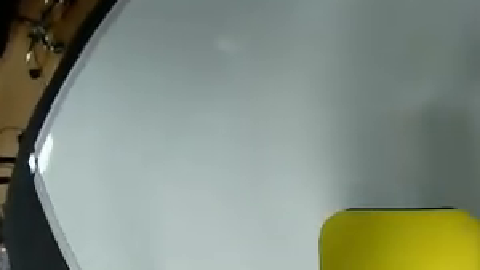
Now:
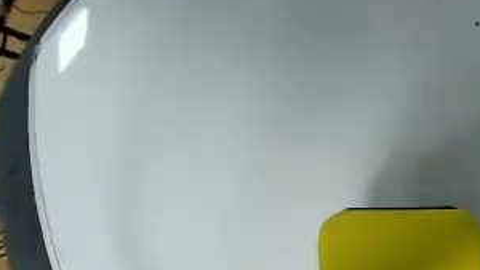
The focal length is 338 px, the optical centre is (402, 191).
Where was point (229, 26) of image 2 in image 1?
[279, 61]
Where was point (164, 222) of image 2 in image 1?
out of view
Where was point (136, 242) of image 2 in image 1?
out of view
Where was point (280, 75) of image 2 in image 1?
[359, 94]
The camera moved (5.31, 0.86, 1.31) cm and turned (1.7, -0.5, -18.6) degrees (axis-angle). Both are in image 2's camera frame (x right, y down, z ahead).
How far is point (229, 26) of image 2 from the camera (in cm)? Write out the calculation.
Same point in image 1: (279, 61)
Lens distortion: too large to triangulate
Estimated depth ≈ 14.7 cm
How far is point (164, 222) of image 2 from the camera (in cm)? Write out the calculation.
Same point in image 1: out of view, so can't triangulate
Estimated depth ≈ 15.0 cm
